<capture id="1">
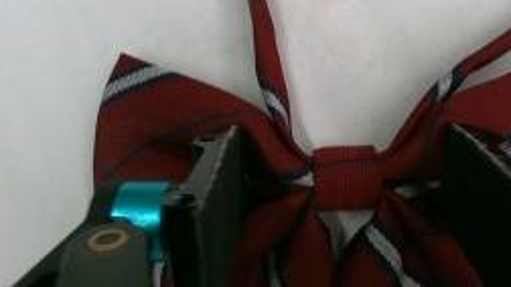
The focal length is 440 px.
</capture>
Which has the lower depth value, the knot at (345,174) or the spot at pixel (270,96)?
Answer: the knot at (345,174)
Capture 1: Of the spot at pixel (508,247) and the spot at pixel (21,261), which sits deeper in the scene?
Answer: the spot at pixel (21,261)
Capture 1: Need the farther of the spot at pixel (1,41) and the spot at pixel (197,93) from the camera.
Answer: the spot at pixel (1,41)
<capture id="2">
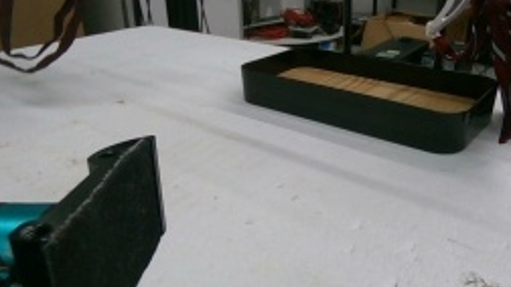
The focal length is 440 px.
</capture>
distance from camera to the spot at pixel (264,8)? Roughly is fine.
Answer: approximately 3.14 m
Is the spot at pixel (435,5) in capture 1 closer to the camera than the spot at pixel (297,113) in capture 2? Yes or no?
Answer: yes
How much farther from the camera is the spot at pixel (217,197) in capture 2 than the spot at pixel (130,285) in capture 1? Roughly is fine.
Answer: 0.20 m
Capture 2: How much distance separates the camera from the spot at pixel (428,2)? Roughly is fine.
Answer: approximately 3.00 m
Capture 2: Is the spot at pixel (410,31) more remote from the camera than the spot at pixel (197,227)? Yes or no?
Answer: yes
